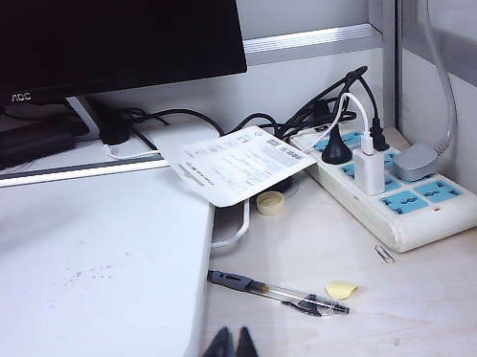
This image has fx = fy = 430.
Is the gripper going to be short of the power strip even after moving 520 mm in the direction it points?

Nope

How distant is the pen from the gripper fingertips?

276 mm

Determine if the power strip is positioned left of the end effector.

Nope

